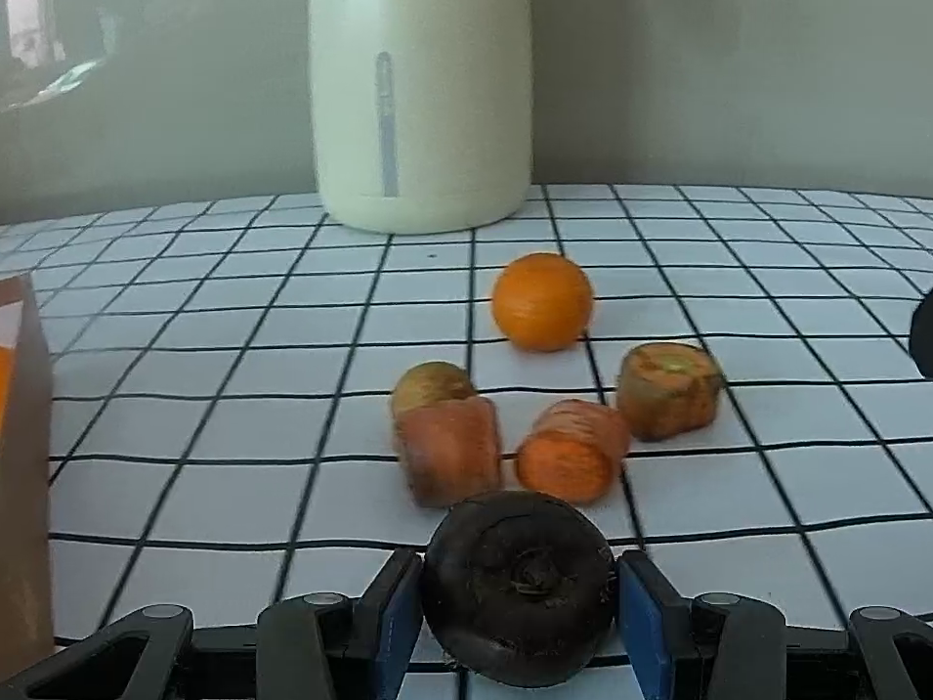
Input: Give your best guess for how wide the dark round fruit is. Give it in centimetres. No need to be exact.
Output: Probably around 4cm.
Input: What depth does the camera see the small orange at <539, 301> at in centimetres? No need to be exact.
Output: I'd say 27cm.
Input: i wonder if the small orange at <539, 301> is wider than 5cm
(yes/no)
Output: No.
Input: What depth does the camera see the dark round fruit at in centimetres? No need to be exact.
Output: Roughly 13cm from the viewpoint.
